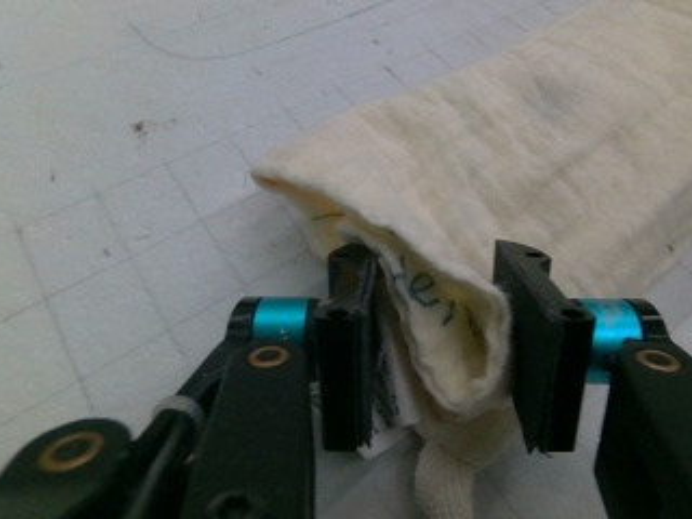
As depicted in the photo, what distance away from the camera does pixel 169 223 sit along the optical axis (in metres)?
0.127

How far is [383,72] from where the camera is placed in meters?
0.159

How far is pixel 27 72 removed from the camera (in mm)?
158

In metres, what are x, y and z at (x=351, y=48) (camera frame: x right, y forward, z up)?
(0.002, 0.165, 0.075)

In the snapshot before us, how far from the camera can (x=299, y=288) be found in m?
0.115

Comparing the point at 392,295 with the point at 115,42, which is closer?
the point at 392,295

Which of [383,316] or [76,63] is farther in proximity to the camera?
[76,63]

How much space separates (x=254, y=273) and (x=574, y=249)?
0.075 metres

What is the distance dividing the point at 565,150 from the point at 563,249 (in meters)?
0.022

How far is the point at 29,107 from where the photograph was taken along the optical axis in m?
0.150

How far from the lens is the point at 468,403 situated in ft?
0.265

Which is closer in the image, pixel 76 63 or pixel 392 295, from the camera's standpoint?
pixel 392 295

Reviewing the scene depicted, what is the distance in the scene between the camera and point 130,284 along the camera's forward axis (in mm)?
118

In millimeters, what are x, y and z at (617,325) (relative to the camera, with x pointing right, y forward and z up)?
(45, 73, -11)

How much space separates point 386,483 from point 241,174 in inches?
3.51

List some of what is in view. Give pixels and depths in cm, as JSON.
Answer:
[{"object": "cloth", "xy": [580, 139], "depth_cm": 9.7}]

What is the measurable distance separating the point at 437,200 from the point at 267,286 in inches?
1.91

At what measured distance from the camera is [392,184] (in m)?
0.092
